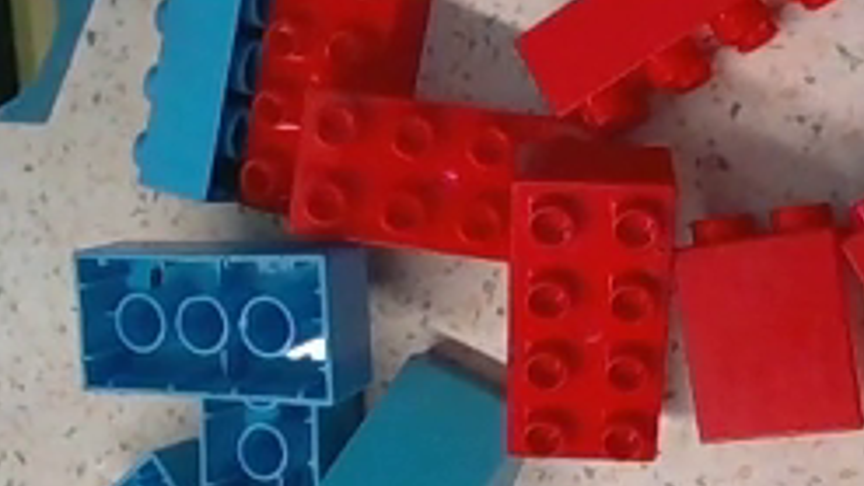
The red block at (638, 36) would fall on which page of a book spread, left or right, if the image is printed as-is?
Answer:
Right.
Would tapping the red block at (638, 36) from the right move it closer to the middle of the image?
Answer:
Yes.
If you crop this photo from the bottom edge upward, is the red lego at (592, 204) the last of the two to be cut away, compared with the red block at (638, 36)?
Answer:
No.
